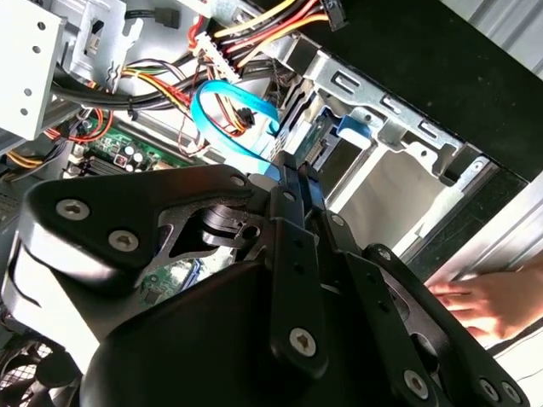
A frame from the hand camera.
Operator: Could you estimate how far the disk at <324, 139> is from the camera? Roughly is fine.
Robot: About 0.17 m.
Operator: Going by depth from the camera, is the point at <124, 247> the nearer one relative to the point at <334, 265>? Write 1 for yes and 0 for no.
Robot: 1
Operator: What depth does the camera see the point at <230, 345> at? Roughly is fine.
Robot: About 0.07 m.
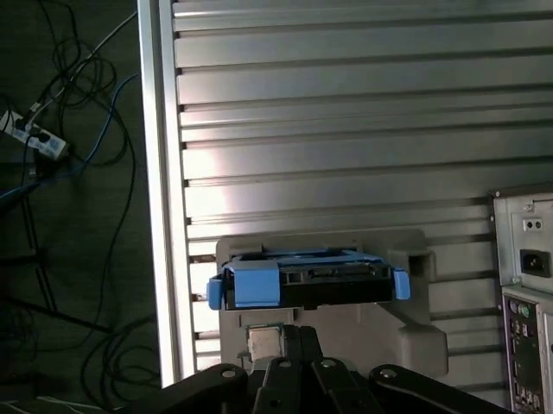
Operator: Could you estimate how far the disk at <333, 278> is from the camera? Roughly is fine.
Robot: About 0.20 m.
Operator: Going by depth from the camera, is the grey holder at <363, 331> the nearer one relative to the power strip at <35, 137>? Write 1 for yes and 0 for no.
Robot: 1
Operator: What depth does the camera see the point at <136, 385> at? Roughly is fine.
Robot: About 1.17 m.
